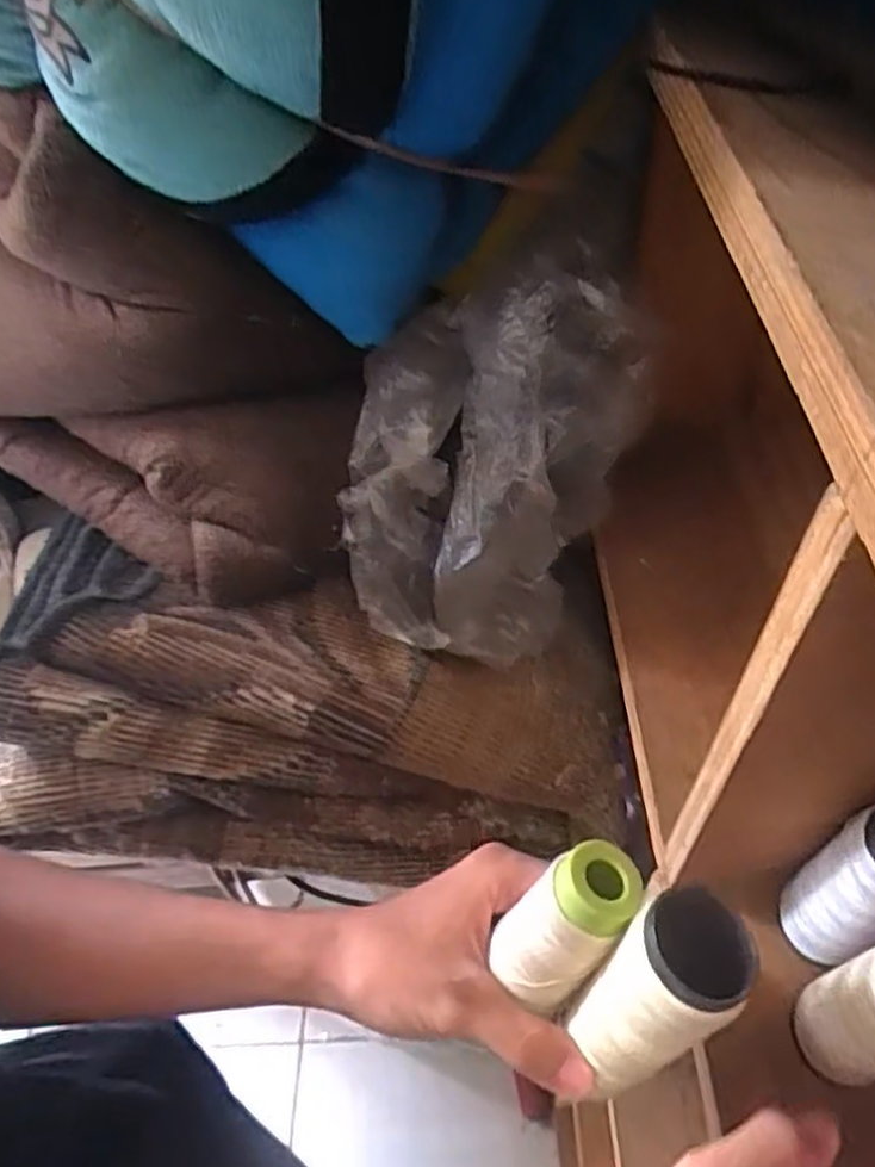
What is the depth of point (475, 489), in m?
0.41
